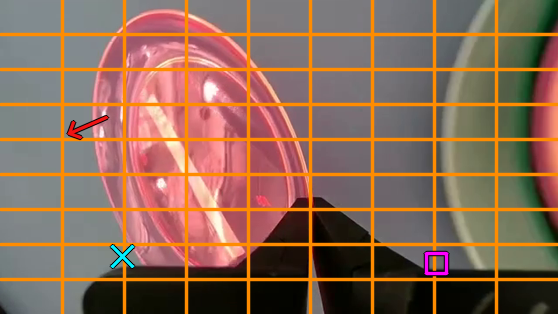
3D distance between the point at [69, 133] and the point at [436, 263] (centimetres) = 28.7
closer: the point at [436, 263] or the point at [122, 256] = point at [436, 263]
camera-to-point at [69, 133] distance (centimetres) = 23.2
